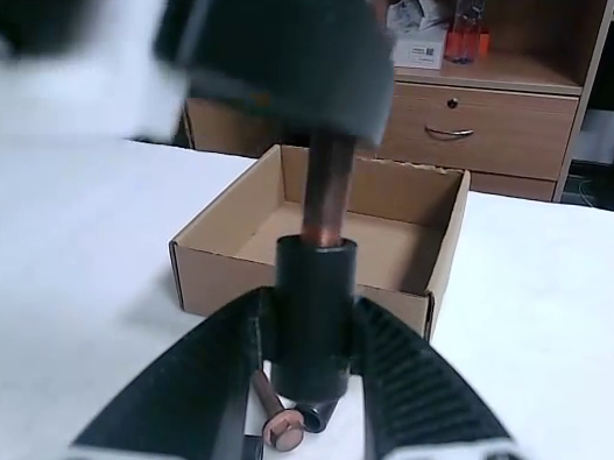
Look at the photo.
camera to the spot at pixel <474, 341> distance pls
Tell me briefly. Answer: 30.5 cm or so.
camera to the spot at pixel <247, 457> distance pls
Tell me briefly. Answer: 22.8 cm or so.
camera to the spot at pixel <49, 256> distance pls
Tell me briefly. Answer: 38.8 cm or so.
camera to the sleeve at pixel <312, 291> distance pls
Tell me briefly. Answer: 12.3 cm or so.
